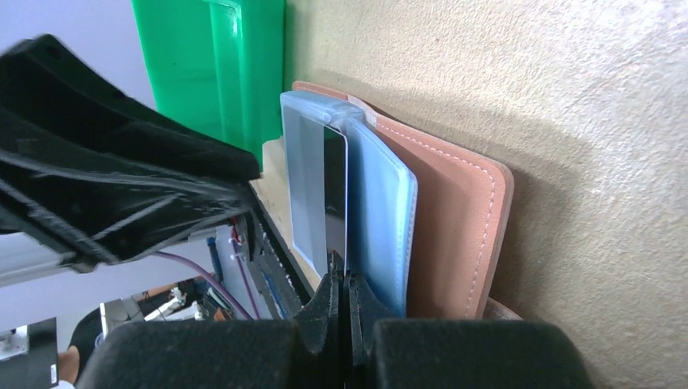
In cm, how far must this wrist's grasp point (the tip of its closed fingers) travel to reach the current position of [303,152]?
5.6

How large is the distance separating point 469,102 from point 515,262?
0.162 ft

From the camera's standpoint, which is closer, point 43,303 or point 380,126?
point 380,126

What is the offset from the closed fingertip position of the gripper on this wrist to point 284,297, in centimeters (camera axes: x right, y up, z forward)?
(-6.8, -7.6, 22.1)

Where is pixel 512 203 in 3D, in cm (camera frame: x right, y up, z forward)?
(4.6, -0.1, 10.0)

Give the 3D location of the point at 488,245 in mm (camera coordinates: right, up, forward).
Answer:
(38, -13, 96)

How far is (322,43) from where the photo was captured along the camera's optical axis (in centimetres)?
18.1

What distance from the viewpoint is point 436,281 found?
116mm

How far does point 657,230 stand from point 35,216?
0.233 metres

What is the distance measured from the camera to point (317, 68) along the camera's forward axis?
0.192 metres

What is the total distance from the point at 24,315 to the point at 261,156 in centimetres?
108.3

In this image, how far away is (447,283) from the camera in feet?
0.366

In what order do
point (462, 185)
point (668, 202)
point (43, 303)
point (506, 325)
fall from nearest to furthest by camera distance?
point (506, 325) < point (668, 202) < point (462, 185) < point (43, 303)

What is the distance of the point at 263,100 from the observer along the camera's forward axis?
0.735 feet

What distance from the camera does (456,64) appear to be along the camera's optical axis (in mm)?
107

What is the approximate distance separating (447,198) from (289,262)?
10.82 inches

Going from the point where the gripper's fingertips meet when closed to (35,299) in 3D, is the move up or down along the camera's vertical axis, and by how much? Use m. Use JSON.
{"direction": "down", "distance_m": 0.227}

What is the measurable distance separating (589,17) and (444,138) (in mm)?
52

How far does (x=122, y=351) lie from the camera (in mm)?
31

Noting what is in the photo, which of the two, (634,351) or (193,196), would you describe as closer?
(634,351)

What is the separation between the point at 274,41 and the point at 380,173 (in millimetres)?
141

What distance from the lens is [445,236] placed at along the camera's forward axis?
10.9 centimetres

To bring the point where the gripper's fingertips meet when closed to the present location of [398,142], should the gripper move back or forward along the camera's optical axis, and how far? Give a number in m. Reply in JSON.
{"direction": "back", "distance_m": 0.025}

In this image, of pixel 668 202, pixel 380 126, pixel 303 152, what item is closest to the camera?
pixel 668 202

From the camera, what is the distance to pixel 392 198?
115 mm

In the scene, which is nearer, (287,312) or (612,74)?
(612,74)

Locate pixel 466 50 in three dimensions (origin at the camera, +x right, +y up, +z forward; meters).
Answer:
(0.034, 0.044, 0.103)
